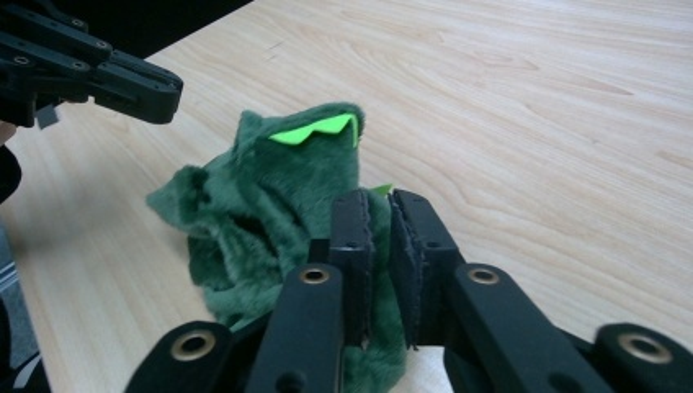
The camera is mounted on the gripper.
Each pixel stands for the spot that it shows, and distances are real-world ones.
Going straight from pixel (61, 48) to pixel (187, 97) covers 19 centimeters.
Going straight from pixel (188, 282) to pixel (438, 254) covers 20 centimeters.
Going straight from pixel (30, 303) to pixel (304, 31) covers 37 centimeters.
The distance between the lens and pixel (30, 303) is 24 centimeters.
